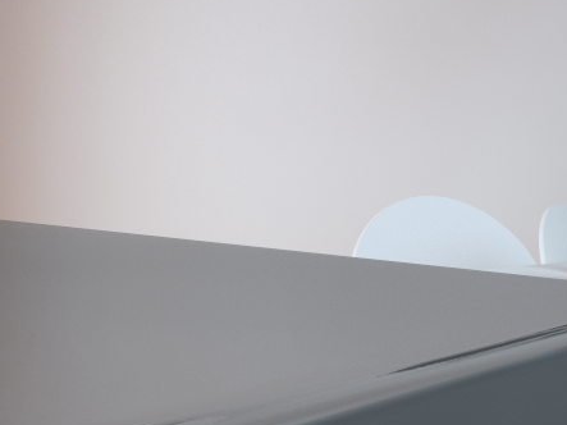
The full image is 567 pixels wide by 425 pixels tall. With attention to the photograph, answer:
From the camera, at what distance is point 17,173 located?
365 centimetres

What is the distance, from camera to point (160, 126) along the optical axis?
3.35 metres

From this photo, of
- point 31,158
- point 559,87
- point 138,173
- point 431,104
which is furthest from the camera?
point 31,158

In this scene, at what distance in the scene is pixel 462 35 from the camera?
9.32 ft

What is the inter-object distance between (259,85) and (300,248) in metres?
0.47

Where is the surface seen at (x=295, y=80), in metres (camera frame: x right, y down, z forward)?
(0.03, -0.36, 3.10)

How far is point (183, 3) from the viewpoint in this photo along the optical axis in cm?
331

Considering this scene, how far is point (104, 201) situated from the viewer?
3.46 m

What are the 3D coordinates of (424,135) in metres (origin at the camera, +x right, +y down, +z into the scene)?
(0.36, -0.20, 2.89)

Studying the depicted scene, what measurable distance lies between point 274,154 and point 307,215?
7.9 inches

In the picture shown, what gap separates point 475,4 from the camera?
111 inches

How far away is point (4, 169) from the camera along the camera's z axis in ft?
12.1

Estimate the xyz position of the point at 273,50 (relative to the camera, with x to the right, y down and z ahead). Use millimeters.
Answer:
(-29, -451, 3144)

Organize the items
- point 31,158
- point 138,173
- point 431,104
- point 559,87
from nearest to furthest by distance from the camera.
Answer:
1. point 559,87
2. point 431,104
3. point 138,173
4. point 31,158

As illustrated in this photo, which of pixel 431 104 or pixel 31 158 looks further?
pixel 31 158

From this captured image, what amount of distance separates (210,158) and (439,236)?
56.4 inches

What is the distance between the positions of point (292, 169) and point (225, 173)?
0.73 ft

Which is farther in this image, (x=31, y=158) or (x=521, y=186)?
(x=31, y=158)

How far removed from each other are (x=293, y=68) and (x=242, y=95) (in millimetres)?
181

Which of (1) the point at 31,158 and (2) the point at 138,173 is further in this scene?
(1) the point at 31,158

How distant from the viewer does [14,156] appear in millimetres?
3654

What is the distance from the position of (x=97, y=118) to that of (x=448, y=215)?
178cm

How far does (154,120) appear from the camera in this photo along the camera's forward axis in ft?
11.0
